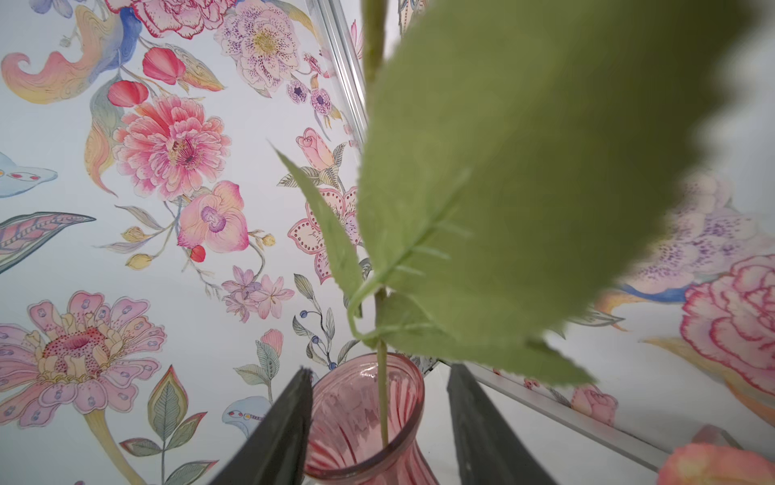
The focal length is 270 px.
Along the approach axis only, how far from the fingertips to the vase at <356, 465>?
17mm
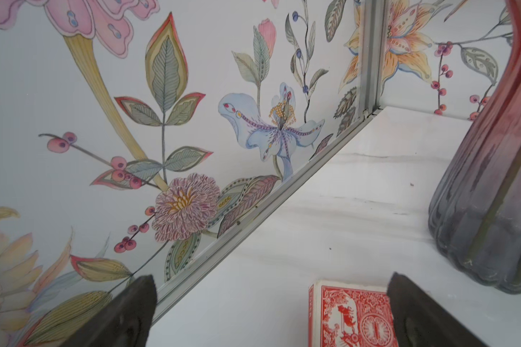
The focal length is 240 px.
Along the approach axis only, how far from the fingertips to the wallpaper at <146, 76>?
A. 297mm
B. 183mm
B.
